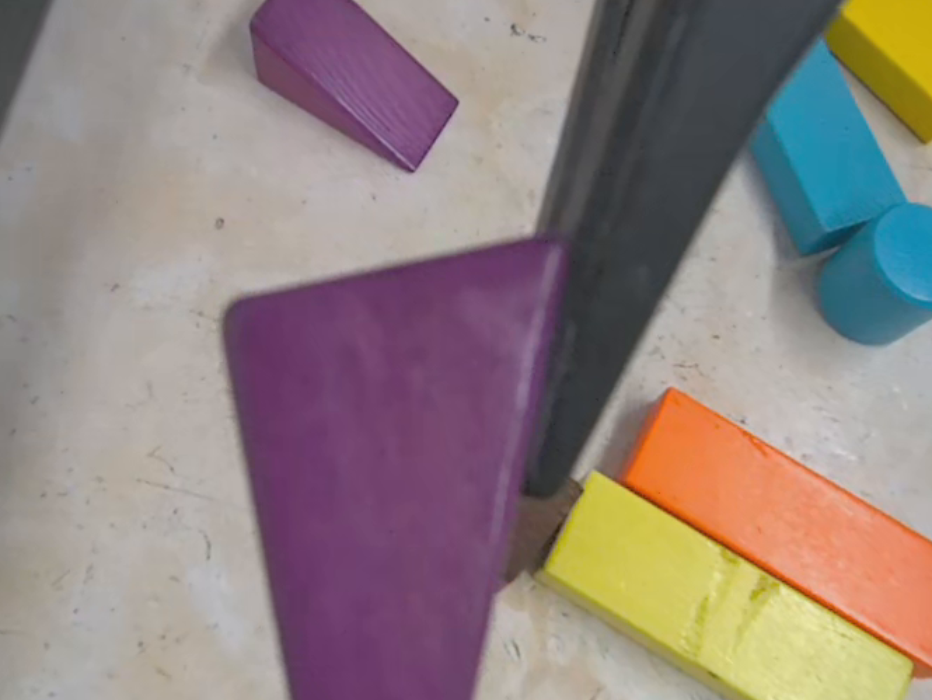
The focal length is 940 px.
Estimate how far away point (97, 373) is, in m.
0.259
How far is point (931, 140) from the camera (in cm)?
29.1
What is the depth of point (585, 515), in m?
0.234
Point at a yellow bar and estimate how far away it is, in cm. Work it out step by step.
Location: (662, 578)
Edges: (701, 676), (763, 573)
Apparent span = √((763 - 701)² + (676 - 573)²) = 120 px
Actual span ≈ 2.8 cm
Distance from the camera = focal length · actual span / apparent span = 940 · 2.8 / 120 = 21.9 cm
